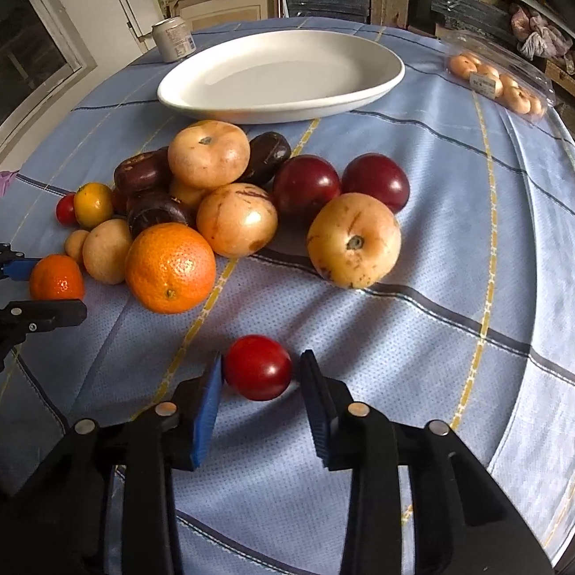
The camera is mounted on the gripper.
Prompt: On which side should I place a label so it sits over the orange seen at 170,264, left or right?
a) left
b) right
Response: a)

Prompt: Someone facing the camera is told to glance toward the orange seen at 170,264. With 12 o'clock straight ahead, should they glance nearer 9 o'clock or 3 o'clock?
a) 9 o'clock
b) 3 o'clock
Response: b)

